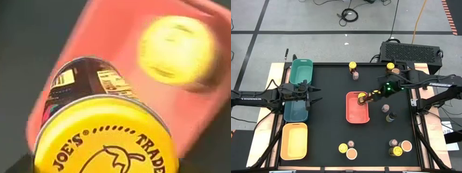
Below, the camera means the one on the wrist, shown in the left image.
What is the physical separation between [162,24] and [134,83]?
128 millimetres

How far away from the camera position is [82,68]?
151 mm

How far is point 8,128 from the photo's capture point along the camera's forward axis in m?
0.43

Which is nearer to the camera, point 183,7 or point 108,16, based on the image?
point 183,7

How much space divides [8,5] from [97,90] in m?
0.38

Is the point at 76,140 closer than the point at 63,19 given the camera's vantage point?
Yes

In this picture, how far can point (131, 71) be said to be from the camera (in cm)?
35.1

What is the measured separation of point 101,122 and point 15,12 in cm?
38.9

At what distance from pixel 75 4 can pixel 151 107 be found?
165mm

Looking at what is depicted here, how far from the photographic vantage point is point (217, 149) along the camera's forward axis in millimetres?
311

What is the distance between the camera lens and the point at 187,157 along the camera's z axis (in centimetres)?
32.2

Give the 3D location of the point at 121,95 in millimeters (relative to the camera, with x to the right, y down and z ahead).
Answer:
(2, 3, 104)

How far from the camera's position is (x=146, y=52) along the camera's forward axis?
0.761ft

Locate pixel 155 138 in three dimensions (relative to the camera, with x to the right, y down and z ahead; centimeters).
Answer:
(1.2, 1.7, 9.6)

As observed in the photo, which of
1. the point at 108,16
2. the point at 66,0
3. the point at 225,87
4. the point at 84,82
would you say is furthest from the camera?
the point at 66,0

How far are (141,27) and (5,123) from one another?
240 millimetres

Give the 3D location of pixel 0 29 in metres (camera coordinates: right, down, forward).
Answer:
(-0.173, -0.086, 0.446)

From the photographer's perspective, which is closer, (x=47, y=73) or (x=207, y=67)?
(x=207, y=67)

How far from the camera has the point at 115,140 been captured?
94 mm

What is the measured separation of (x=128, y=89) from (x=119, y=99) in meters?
0.02

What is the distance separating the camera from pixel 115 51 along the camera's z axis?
0.35 meters

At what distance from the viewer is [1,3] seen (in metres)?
0.45

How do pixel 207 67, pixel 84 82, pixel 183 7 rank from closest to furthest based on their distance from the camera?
pixel 84 82, pixel 207 67, pixel 183 7
